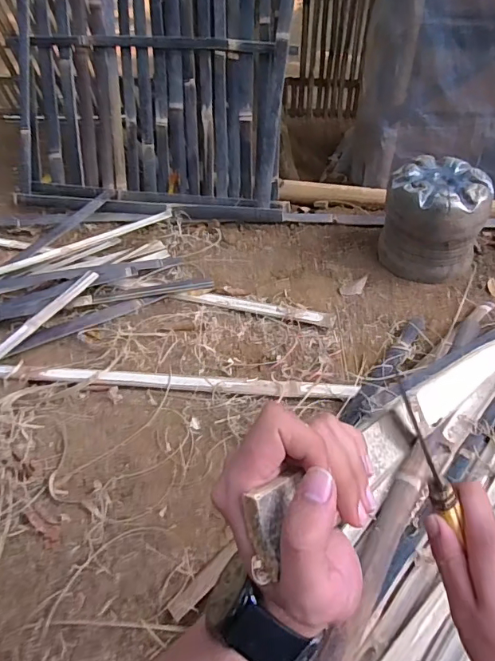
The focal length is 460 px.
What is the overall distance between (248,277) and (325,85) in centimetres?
127.6

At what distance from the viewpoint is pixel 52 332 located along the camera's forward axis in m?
1.09

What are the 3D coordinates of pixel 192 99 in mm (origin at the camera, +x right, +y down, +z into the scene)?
(-160, -679, 1303)

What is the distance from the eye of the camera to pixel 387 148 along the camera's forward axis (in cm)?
137.5

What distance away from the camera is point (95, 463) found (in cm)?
86.8

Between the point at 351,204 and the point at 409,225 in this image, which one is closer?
the point at 409,225

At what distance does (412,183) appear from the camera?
1010 mm

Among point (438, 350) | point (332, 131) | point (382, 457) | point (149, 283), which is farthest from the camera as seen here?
point (332, 131)

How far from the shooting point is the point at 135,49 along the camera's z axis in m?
1.29

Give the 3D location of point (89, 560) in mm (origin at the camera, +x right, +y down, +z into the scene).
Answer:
(-233, 340, 756)

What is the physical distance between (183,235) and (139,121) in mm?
396

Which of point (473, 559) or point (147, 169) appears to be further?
point (147, 169)

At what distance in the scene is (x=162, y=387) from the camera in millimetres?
968

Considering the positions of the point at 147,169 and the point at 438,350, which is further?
the point at 147,169

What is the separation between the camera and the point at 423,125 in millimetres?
1318

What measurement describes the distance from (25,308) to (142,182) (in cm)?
56.3

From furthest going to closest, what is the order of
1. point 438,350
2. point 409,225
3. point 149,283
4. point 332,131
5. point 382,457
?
1. point 332,131
2. point 149,283
3. point 409,225
4. point 438,350
5. point 382,457

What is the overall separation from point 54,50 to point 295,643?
1.56m

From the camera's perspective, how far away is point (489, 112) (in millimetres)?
1292

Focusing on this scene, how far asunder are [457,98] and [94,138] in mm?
1115

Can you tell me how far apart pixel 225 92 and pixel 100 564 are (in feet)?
3.83

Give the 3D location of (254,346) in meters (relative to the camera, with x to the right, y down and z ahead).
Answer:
(0.019, 0.032, 1.052)

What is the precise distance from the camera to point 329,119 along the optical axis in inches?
82.04
